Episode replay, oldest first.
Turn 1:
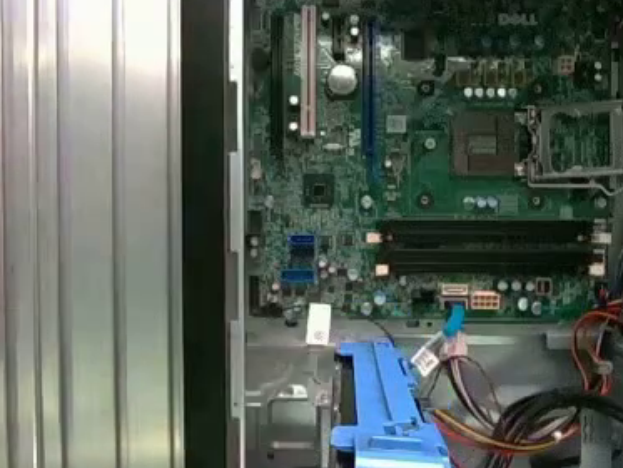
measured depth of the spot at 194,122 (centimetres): 29.4
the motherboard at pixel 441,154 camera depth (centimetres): 43.9
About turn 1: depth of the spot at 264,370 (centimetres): 37.8
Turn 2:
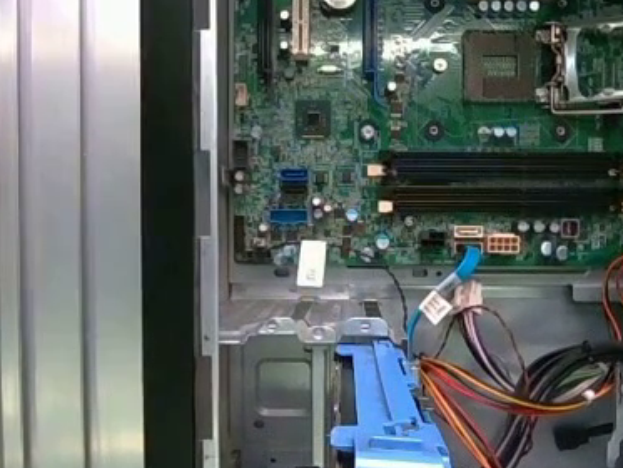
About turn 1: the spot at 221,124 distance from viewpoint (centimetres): 29.4
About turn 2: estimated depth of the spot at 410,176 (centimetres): 38.2
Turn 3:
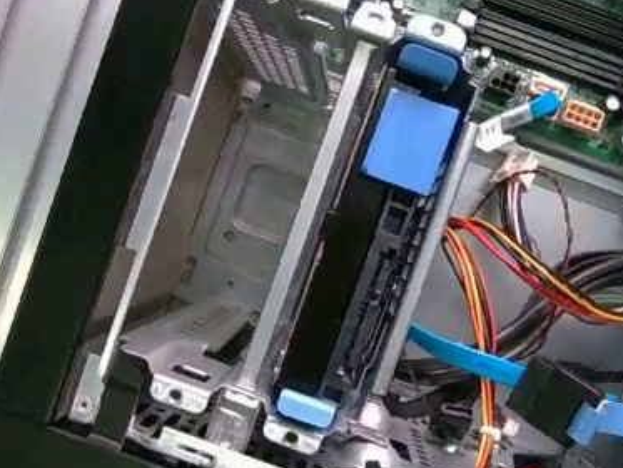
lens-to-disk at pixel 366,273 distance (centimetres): 19.4
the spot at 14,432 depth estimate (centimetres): 18.1
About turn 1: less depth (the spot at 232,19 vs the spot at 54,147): spot at 232,19
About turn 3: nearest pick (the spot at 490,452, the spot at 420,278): spot at 420,278
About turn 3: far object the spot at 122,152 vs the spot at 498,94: spot at 498,94
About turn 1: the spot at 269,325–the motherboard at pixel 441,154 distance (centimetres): 16.3
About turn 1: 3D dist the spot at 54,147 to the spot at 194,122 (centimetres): 22.3
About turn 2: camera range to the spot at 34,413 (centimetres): 42.6
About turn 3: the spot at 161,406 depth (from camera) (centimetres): 19.4
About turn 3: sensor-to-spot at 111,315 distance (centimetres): 18.8
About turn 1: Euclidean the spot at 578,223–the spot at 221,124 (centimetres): 25.8
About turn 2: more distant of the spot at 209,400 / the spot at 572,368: spot at 572,368
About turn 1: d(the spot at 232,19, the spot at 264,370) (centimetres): 19.2
